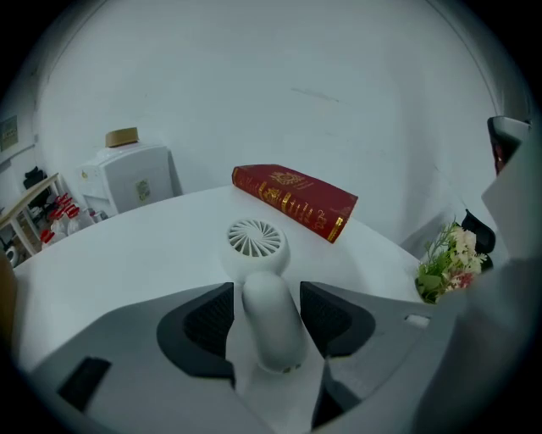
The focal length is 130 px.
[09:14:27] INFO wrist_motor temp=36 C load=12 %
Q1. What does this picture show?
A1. It shows a gripper reaching toward a white device with a round vent on a white table, with a dark red book and some flowers nearby.

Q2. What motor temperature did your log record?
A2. 36 C

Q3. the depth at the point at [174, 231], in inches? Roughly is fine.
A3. 7

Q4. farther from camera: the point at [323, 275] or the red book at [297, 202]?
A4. red book at [297, 202]

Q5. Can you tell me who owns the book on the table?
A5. No, I can't tell that from the photo.

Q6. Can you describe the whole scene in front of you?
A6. A white handheld device with a round, slatted vent sits on a white table, between the black-tipped fingers of my gripper. A dark red book with gold decoration lies behind it, and a bunch of flowers is off to the right. In the background there's a white wall and a white cabinet-like object with a brownish item on top.

